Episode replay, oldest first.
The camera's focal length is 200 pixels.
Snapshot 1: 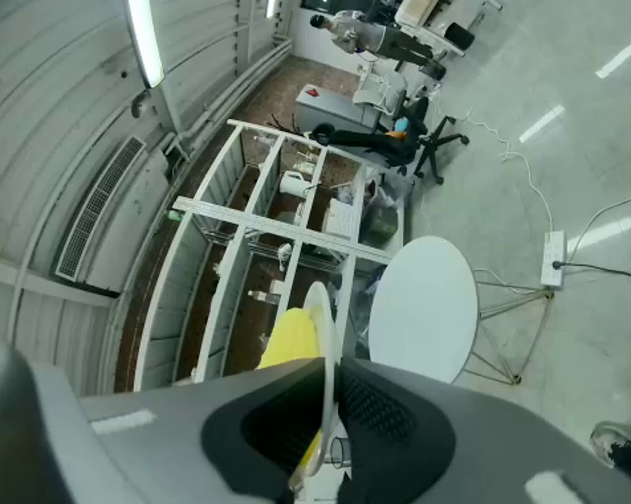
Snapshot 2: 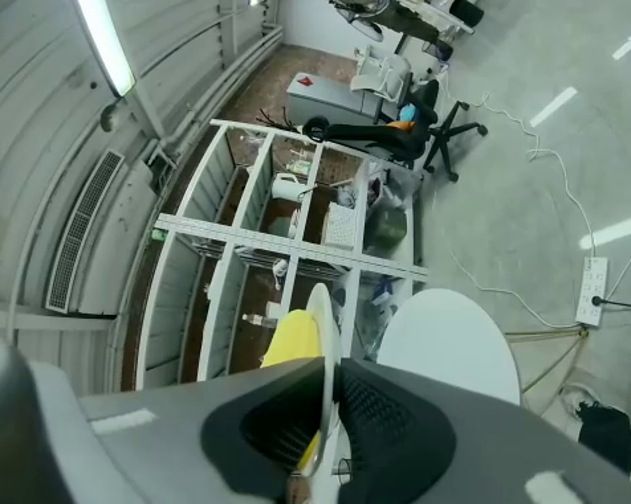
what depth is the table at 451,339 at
0.34 metres

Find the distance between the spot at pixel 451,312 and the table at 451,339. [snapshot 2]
0.06 metres

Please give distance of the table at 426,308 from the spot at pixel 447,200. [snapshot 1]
1.21 metres

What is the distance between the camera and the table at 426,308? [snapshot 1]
0.48 metres

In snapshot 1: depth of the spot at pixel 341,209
1.60 metres

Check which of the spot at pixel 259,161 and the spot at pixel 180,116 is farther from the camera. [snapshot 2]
The spot at pixel 180,116

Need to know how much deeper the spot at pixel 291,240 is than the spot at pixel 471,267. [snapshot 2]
0.34 metres

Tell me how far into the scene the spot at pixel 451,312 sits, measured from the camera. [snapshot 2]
0.36 metres

